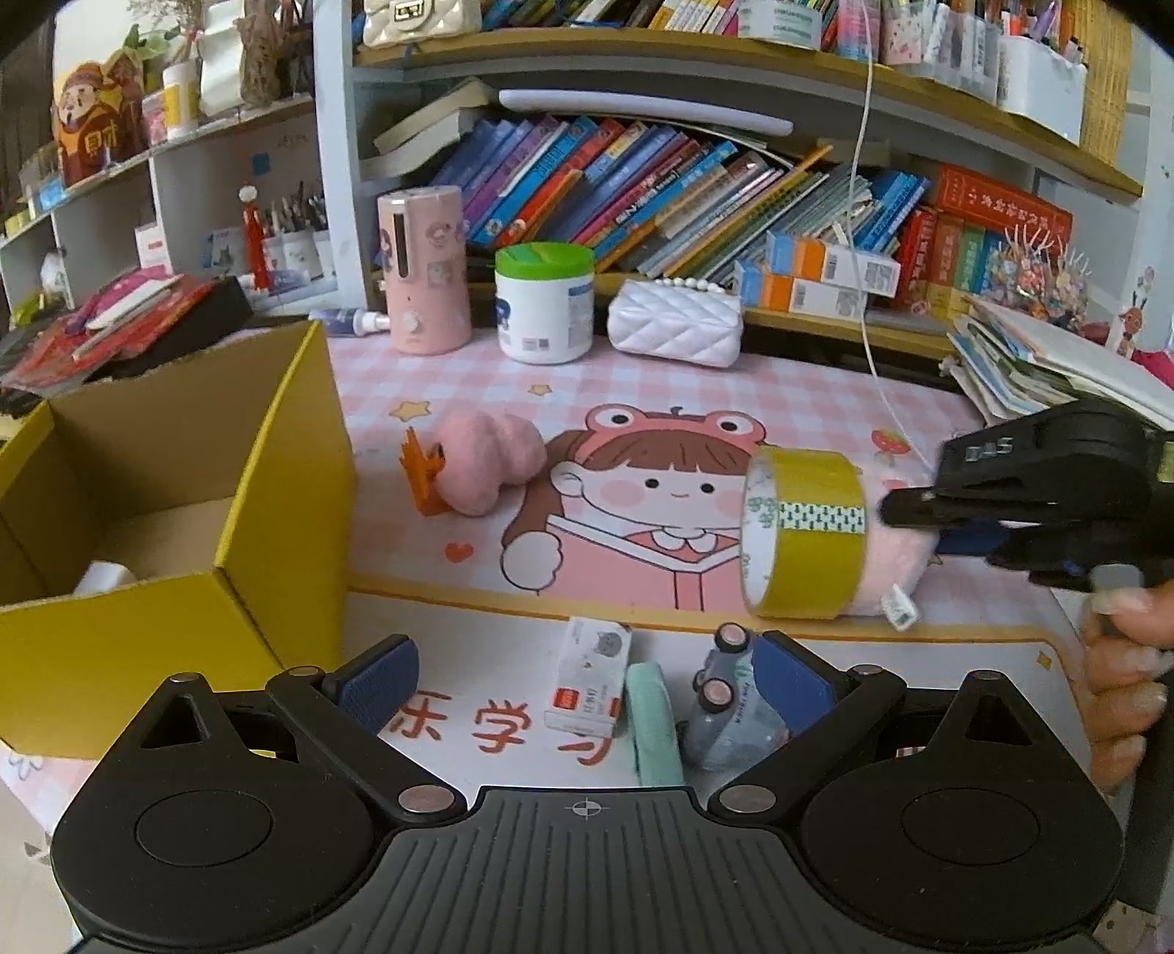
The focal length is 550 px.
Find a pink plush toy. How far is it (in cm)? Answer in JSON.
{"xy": [491, 452], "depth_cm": 32.3}
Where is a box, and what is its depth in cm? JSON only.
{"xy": [593, 660], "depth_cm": 24.0}
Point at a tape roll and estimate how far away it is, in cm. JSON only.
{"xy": [805, 514], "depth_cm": 23.0}
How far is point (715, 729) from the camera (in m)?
0.19
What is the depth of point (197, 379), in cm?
28.2
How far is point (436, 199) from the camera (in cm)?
43.3
